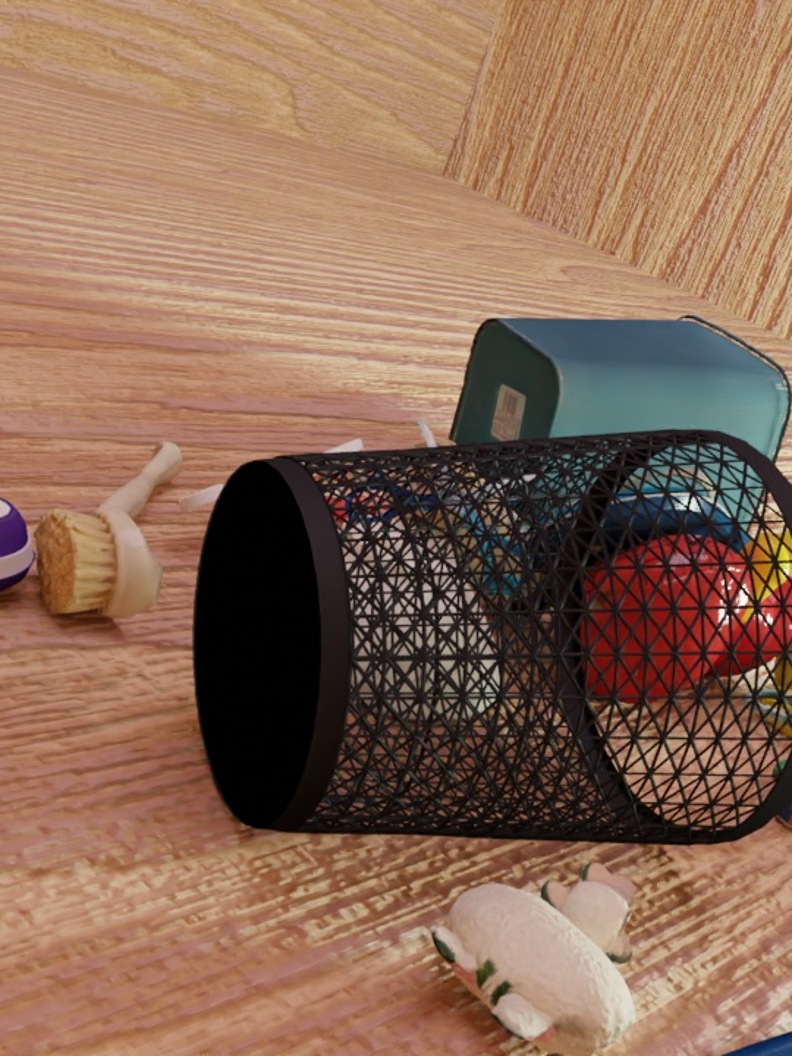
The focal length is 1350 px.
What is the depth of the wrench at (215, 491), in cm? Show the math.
Opposite edges: (180, 507), (362, 439)
Actual size across the line of sight: about 13.8 cm
Size in the image = sqrt((362 - 180)^2 + (507 - 439)^2) = 194 px
Distance from the camera = focal length * actual size / size in the image = 1350 * 13.8 / 194 = 96.0 cm
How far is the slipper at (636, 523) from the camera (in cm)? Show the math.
Opposite edges: (526, 546), (743, 526)
Actual size across the line of sight: about 15.3 cm
Size in the image = sqrt((743 - 526)^2 + (546 - 526)^2) = 218 px
Distance from the camera = focal length * actual size / size in the image = 1350 * 15.3 / 218 = 94.7 cm
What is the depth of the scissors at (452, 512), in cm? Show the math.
Opposite edges: (350, 496), (526, 584)
Actual size across the line of sight: about 11.7 cm
Size in the image = sqrt((526 - 350)^2 + (584 - 496)^2) = 197 px
Distance from the camera = focal length * actual size / size in the image = 1350 * 11.7 / 197 = 80.2 cm
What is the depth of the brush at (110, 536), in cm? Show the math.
Opposite edges: (155, 450), (154, 604)
Actual size across the line of sight: about 9.4 cm
Size in the image = sqrt((155 - 154)^2 + (604 - 450)^2) = 154 px
Distance from the camera = focal length * actual size / size in the image = 1350 * 9.4 / 154 = 82.4 cm
